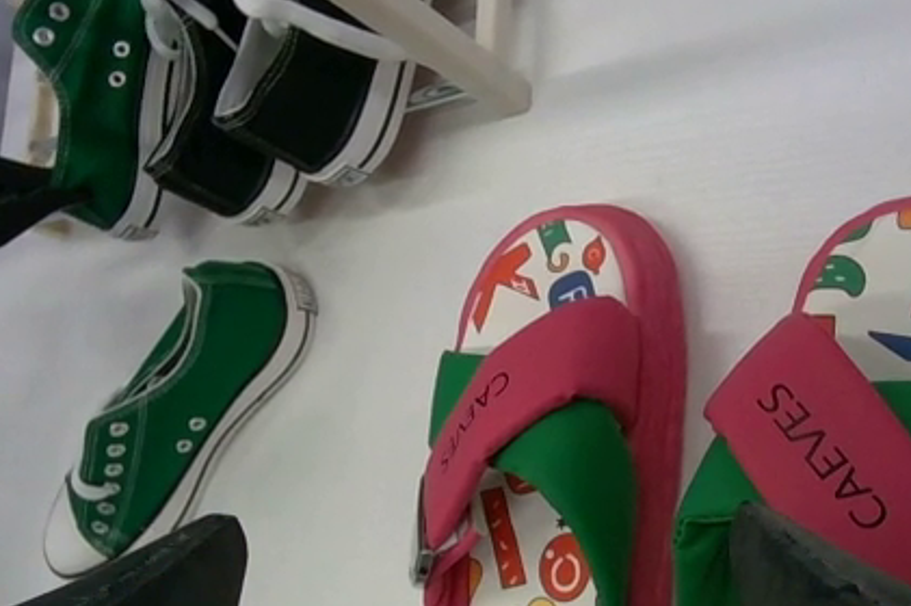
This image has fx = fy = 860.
Reading the camera's view from left to right, is the gripper reached after the green sneaker at pixel <234, 345>?
a) yes b) no
a) yes
Should the camera pan left to bring the green sneaker at pixel <234, 345> to the centre of the shot?
a) yes b) no
a) yes
